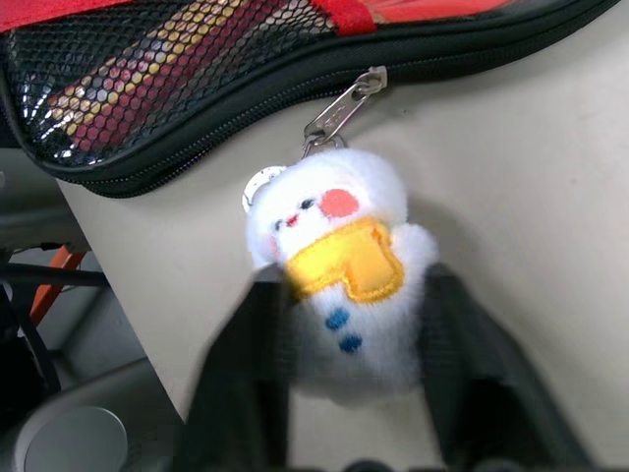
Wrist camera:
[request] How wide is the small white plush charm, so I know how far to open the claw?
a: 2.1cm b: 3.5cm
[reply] b
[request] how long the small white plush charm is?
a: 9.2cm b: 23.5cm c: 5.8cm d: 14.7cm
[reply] c
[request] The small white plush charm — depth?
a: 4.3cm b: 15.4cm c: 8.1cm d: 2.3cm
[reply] c
